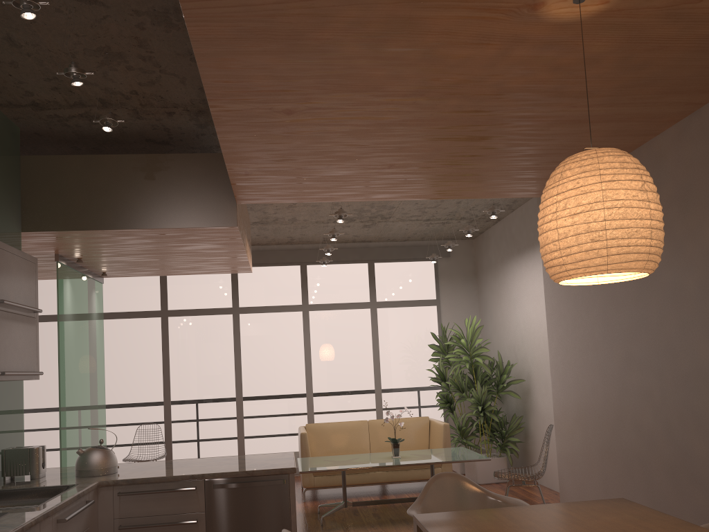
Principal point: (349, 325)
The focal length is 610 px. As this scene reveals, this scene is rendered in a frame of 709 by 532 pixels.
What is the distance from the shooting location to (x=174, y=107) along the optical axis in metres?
4.30

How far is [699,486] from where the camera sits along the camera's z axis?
343 centimetres

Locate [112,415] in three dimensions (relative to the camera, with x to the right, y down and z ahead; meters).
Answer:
(-3.37, 1.28, 8.66)

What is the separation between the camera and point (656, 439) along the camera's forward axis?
381 centimetres

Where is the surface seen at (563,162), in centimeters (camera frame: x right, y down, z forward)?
(75, -57, 214)

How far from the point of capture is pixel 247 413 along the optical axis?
8.86 meters

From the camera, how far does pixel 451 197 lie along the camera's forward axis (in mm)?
4793

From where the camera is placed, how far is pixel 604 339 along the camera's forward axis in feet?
14.4

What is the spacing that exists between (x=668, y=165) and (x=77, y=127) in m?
4.05

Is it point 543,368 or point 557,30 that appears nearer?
point 557,30

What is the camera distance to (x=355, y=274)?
9.19 metres

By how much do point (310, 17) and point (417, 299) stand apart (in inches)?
281

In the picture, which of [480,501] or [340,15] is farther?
[480,501]

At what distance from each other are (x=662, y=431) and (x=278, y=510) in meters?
2.42

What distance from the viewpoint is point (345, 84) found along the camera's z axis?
2794 mm

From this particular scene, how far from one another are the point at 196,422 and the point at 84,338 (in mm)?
3161

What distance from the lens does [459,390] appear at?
7794mm

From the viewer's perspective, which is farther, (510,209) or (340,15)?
(510,209)

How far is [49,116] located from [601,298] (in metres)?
4.15

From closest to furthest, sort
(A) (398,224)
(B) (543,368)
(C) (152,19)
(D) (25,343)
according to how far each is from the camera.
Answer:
(C) (152,19) → (D) (25,343) → (B) (543,368) → (A) (398,224)

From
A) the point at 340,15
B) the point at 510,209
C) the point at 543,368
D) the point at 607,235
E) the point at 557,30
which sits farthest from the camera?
the point at 510,209

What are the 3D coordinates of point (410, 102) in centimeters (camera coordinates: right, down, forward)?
(30, -110, 303)

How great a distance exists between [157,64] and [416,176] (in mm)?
1794
